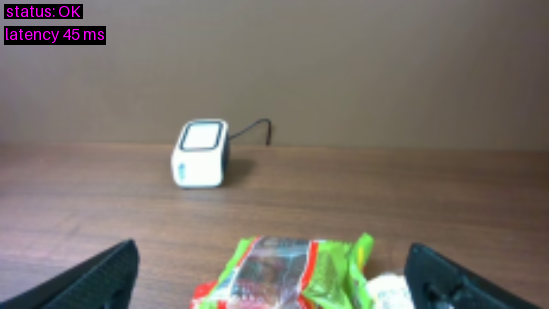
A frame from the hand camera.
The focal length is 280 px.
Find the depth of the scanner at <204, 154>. ~48.2 cm.
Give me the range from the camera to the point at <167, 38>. ~58.1 cm.
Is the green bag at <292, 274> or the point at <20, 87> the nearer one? The green bag at <292, 274>.
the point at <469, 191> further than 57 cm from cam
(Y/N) N.
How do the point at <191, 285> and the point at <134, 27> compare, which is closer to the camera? The point at <191, 285>.
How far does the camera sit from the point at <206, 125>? ~54.2 cm.
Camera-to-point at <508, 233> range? ~35.6 cm.
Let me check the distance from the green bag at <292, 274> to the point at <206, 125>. ~36.5 cm.
